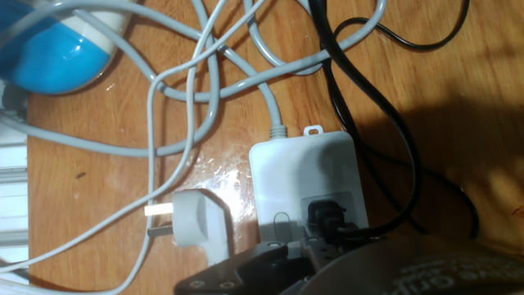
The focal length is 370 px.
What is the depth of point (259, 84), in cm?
26.5
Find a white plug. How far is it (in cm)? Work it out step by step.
Pixel: (197, 228)
Edges: (157, 204), (226, 239)
Size in pixels = √((226 − 157)² + (239 − 204)²) = 77 px
Physical size ≈ 5.2 cm
Depth = focal length × physical size ÷ size in pixels = 370 × 5.2 ÷ 77 = 25.0 cm
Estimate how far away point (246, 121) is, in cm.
27.3
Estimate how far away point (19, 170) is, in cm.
27.0
